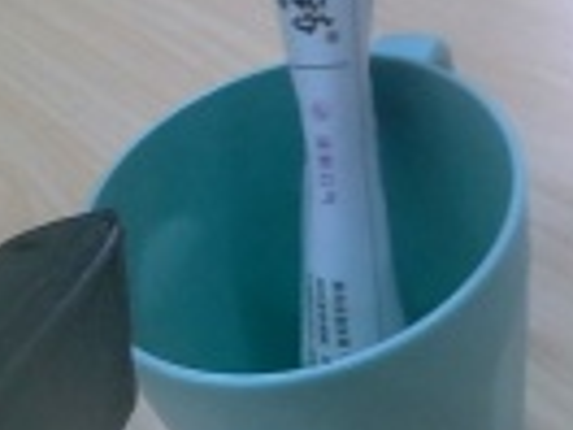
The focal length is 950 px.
farther from camera: the point at <544, 306> than the point at <171, 419>? Yes
Can you measure the point at <427, 410> to the point at <544, 306>? roughly 11.5 centimetres
Checking: how far is the point at <549, 427> from my camera right now? It's roughly 23.9 centimetres from the lens.
Find the difference in distance from the camera, the point at <227, 97> versus the point at <405, 393>. 5.4 centimetres, approximately.
Depth reading at the point at <75, 301>? The camera is 8.5 centimetres from the point at <75, 301>.
Work out how far the point at <427, 410> is from the camera's viewpoint. The depth is 16.3 centimetres.
dist the point at <75, 301> to the point at <171, 419>? The distance is about 9.5 centimetres.
